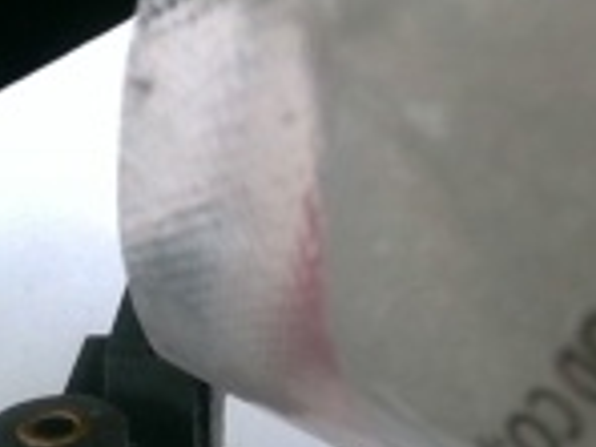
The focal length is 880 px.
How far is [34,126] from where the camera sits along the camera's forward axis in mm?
372

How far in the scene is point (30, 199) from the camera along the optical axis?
343 millimetres

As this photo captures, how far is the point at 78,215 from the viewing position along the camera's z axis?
331 millimetres

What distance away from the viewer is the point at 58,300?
12.05 inches

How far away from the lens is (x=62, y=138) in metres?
0.362
